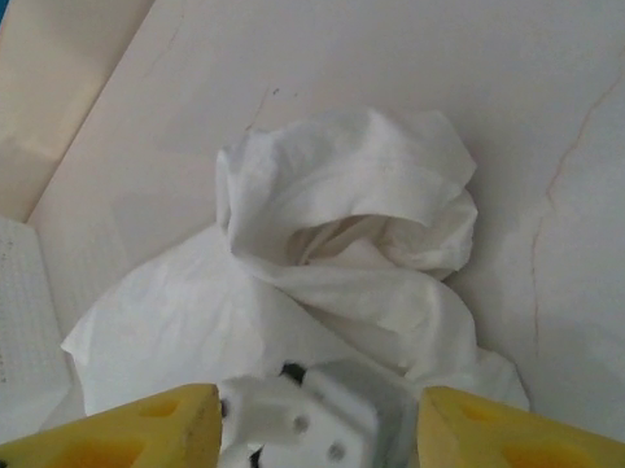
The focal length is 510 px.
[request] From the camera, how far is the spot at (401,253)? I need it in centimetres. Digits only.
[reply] 29.0
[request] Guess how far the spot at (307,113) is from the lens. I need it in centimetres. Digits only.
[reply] 38.5
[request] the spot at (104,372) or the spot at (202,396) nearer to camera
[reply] spot at (202,396)
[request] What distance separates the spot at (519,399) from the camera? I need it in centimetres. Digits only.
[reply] 26.6
